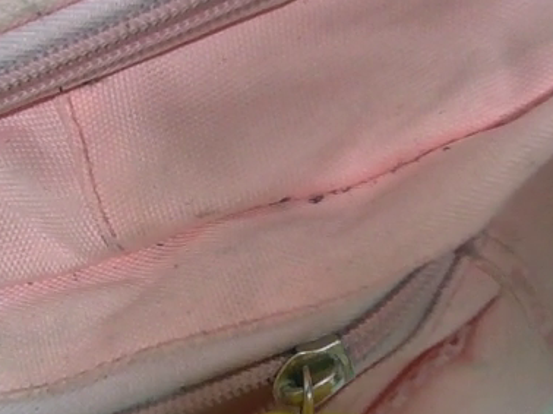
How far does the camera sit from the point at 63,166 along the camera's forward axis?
90 millimetres

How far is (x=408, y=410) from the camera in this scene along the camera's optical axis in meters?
0.100

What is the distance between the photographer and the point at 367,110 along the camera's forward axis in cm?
9.1

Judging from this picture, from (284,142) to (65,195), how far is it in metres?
0.035

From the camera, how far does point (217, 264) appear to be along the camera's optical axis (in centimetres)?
8.8

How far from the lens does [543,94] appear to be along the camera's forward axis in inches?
3.59

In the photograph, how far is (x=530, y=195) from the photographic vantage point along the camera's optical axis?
0.110m

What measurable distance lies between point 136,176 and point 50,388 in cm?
3.5

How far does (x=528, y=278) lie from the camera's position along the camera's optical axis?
0.112 meters

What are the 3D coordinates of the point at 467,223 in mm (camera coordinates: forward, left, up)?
(88, -30, -3)

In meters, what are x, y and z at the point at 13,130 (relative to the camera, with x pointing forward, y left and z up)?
(0.090, 0.040, 0.011)

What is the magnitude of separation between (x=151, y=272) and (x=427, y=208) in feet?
0.143

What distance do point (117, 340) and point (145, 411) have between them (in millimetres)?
13

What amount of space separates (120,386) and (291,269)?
3.2 centimetres

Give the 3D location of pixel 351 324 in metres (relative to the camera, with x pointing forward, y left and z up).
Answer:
(0.091, -0.012, -0.019)

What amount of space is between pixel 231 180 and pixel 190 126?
0.010 meters

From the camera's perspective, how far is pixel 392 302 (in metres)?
0.092

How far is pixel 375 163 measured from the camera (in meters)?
0.092
